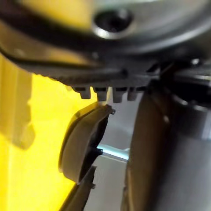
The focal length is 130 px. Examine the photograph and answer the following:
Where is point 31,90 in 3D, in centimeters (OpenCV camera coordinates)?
(-7.1, -1.4, 12.9)

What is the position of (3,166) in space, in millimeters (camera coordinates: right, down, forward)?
(-96, 58, 125)

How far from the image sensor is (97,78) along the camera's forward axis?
0.069 meters

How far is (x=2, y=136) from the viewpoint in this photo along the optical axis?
114 mm

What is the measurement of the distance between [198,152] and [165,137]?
12mm

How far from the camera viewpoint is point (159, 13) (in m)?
0.044

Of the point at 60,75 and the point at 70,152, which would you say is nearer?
the point at 60,75

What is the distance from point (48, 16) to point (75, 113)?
0.701ft

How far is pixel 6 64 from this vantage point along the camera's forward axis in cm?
9.7

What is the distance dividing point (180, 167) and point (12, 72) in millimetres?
123

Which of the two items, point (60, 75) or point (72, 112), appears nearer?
point (60, 75)

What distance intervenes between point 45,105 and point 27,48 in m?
0.115

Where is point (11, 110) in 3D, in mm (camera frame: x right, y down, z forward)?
(-79, 4, 114)

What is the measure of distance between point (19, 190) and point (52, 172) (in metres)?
0.080

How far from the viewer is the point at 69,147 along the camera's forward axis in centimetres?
24.7

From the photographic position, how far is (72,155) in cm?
24.7

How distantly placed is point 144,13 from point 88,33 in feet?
0.065

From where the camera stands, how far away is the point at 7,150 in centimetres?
12.3

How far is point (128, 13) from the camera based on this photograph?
4.4 centimetres

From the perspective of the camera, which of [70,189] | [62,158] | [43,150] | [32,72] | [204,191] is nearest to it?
[204,191]

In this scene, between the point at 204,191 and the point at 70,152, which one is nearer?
the point at 204,191

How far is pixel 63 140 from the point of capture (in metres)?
0.243

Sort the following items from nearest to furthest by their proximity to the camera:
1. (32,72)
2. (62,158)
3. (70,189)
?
(32,72), (62,158), (70,189)
